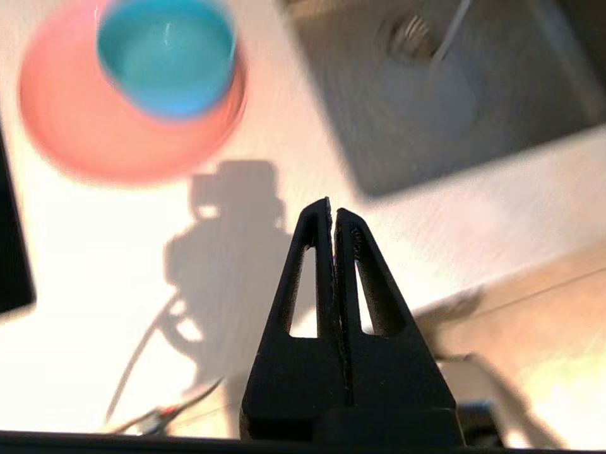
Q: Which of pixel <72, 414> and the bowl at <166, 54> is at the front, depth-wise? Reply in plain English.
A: Going with pixel <72, 414>.
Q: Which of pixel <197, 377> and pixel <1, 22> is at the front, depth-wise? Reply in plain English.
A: Going with pixel <197, 377>.
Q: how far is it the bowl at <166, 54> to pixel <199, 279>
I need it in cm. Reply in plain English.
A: About 20.9 centimeters.
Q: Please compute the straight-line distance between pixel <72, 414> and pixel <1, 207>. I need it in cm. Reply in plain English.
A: Looks like 18.1 centimeters.
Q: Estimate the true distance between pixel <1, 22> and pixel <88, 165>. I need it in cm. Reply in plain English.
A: 17.5 centimeters or so.
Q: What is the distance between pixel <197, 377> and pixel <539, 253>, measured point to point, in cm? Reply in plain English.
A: About 31.3 centimeters, straight-line.
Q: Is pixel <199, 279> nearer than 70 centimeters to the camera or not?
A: Yep
